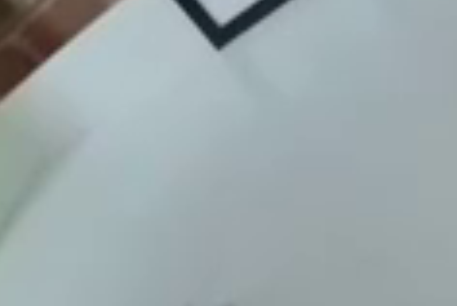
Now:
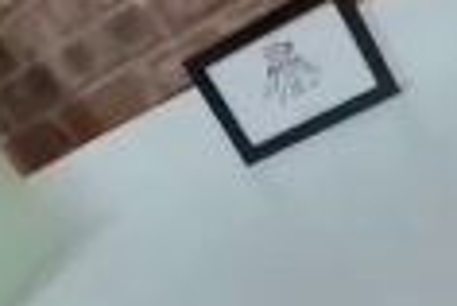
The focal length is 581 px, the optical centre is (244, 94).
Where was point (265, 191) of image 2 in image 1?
[240, 73]
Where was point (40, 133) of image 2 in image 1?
[4, 60]
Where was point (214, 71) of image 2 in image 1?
out of view
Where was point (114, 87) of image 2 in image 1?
out of view
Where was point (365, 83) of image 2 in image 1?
out of view
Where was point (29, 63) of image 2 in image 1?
out of view
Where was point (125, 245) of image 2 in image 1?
[103, 153]
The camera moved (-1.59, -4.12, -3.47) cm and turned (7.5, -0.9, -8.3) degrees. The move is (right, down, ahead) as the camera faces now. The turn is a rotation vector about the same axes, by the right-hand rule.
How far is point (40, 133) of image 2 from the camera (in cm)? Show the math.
Same point in image 1: (4, 60)
Lens distortion: too large to triangulate
Depth by eye ≈ 69.9 cm
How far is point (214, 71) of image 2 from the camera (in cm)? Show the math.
Same point in image 1: out of view, so can't triangulate
Depth by eye ≈ 49.8 cm
